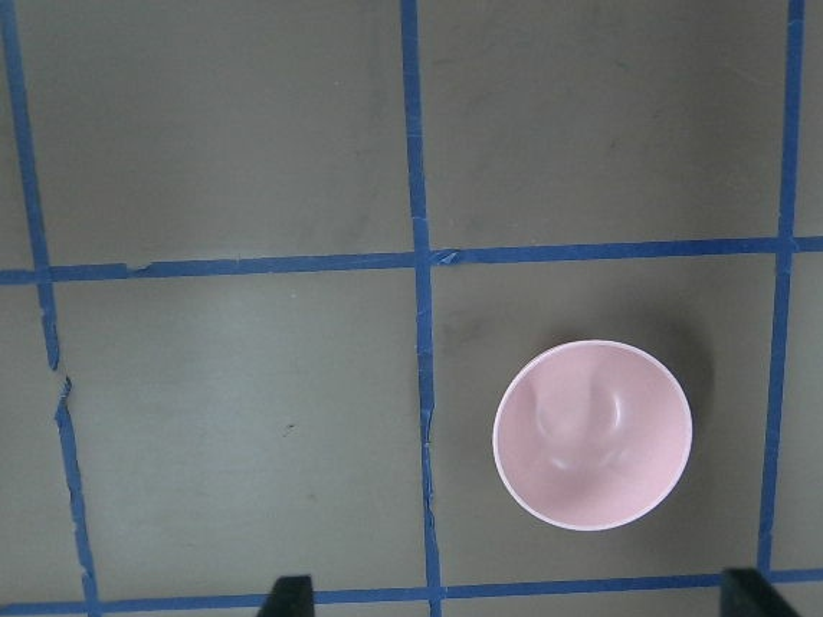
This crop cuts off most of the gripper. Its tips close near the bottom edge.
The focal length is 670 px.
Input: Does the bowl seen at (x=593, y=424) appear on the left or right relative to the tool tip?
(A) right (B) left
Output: A
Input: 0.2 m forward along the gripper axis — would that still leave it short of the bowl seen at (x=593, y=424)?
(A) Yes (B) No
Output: A
